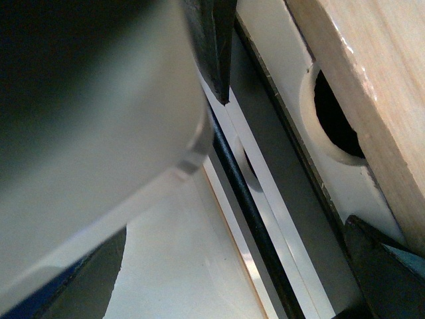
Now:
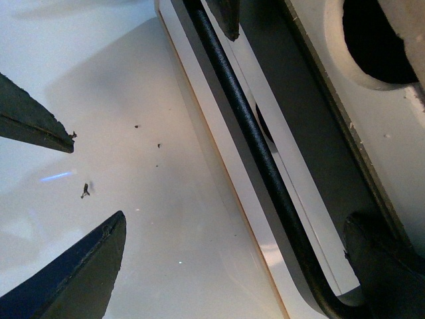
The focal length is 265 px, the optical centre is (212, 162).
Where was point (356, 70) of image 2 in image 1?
[325, 141]
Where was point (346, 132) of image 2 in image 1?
[319, 191]
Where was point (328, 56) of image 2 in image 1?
[303, 128]
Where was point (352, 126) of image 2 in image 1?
[323, 186]
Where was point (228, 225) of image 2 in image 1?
[219, 248]
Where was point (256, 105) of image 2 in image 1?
[244, 150]
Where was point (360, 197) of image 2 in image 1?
[331, 243]
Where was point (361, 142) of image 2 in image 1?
[331, 199]
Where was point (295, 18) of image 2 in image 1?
[276, 94]
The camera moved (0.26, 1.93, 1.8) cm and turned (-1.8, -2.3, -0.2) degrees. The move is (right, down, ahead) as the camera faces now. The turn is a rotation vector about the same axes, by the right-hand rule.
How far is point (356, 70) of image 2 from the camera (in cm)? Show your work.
Same point in image 1: (325, 141)
Lens distortion: small
Without the rotation = (325, 141) rotated by (1.8, 2.3, 0.2) degrees = (338, 133)
Parallax in y = 133 - 70 = 63 px
Pixels from centre = 133 - 162 = -29 px
Depth = (focal length · move down - pixels from centre · move ahead) / parallax = (265 · 1.93 - (-29) · 1.8) / 63 = (511.45 - (-52.2)) / 63 = 563.65 / 63 = 8.9 cm
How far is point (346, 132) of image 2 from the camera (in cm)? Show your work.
Same point in image 1: (319, 191)
Lens distortion: small
Without the rotation = (319, 191) rotated by (1.8, 2.3, 0.2) degrees = (331, 183)
Parallax in y = 183 - 132 = 51 px
Pixels from centre = 183 - 162 = 21 px
Depth = (focal length · move down - pixels from centre · move ahead) / parallax = (265 · 1.93 - 21 · 1.8) / 51 = (511.45 - 37.8) / 51 = 473.65 / 51 = 9.3 cm
